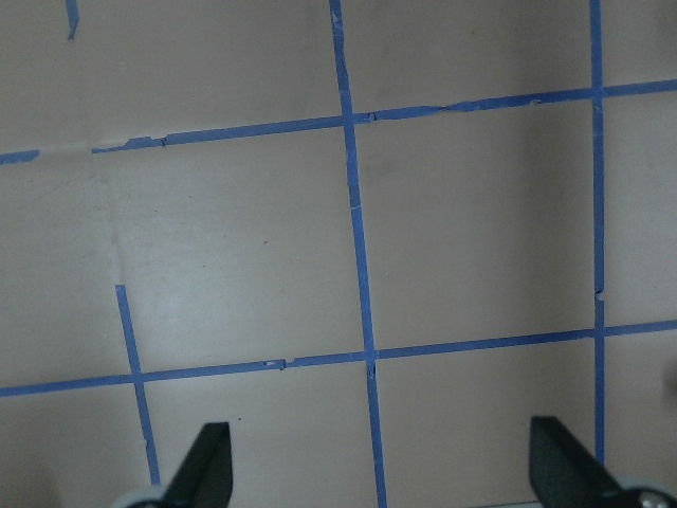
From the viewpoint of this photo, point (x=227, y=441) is 14.2 cm away.
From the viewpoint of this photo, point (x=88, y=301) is 50.7 cm away.
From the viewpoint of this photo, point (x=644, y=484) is 54.2 cm away.
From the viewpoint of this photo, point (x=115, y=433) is 53.3 cm away.
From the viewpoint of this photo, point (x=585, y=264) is 49.9 cm away.
